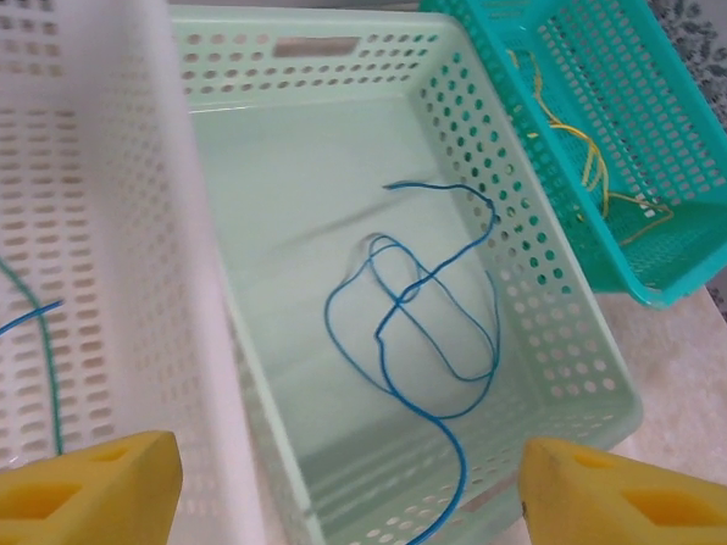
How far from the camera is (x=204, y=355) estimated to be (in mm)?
195

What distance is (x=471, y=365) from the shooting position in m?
0.381

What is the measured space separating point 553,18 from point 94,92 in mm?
495

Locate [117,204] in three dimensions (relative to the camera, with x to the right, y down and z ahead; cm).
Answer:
(-14.1, -3.9, 27.0)

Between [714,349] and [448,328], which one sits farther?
[714,349]

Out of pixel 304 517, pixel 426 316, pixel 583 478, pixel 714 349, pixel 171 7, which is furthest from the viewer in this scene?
pixel 714 349

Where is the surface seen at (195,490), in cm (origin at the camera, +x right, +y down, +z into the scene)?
(-7.2, 9.4, 20.1)

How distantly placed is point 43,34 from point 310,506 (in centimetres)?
29.6

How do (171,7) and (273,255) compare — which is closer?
(171,7)

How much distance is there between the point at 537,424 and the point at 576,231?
0.505 feet

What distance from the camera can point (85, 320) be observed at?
26.5 cm

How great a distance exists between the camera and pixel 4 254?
10.11 inches

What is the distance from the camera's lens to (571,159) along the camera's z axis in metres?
0.533

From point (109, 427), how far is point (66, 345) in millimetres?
51

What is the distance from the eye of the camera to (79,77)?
0.288 metres

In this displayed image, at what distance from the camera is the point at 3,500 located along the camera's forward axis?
0.216ft

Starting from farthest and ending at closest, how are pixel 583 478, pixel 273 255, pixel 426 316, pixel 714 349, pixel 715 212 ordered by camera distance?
1. pixel 714 349
2. pixel 715 212
3. pixel 426 316
4. pixel 273 255
5. pixel 583 478

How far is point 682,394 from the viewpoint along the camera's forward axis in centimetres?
49.3

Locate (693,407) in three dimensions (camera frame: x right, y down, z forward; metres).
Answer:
(0.337, 0.138, 0.494)

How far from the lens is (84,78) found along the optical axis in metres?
0.288

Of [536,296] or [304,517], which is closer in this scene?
[304,517]

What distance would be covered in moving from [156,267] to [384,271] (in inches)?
7.34

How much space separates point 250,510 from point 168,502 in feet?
0.346
